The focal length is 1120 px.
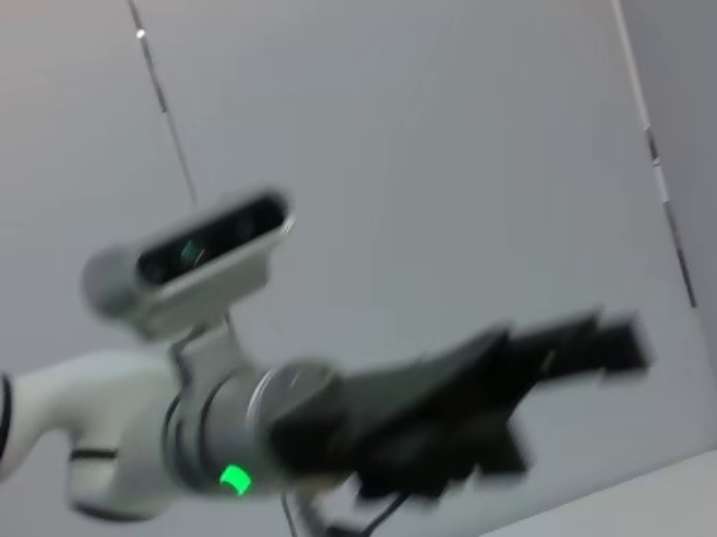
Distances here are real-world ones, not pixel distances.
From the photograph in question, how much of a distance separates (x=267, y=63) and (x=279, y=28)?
0.100 ft

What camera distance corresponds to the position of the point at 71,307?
34.50 inches

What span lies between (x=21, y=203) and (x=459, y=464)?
51.3cm

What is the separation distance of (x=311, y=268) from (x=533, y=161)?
0.215 metres

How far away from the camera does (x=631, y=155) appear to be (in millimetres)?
991

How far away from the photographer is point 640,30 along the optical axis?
3.173 ft

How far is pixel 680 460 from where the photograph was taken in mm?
997

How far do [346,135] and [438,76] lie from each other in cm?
9.5

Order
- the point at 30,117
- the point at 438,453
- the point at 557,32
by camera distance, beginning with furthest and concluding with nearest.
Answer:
1. the point at 557,32
2. the point at 30,117
3. the point at 438,453

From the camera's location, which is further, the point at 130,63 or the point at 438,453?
the point at 130,63

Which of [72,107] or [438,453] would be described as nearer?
[438,453]

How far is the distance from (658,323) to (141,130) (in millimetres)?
477

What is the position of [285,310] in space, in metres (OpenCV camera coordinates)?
(-0.060, 0.035, 0.918)

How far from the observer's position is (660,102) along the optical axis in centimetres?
96.5

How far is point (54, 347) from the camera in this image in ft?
2.862

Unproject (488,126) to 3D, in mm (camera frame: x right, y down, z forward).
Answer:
(111, -121, 961)

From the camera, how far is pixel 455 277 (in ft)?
3.125

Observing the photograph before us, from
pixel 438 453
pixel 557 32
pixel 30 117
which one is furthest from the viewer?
pixel 557 32

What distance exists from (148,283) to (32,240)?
15.19 inches

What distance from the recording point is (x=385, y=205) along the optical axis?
3.080 ft

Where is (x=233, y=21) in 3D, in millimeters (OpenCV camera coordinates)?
(-99, -197, 912)

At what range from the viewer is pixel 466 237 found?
955 mm
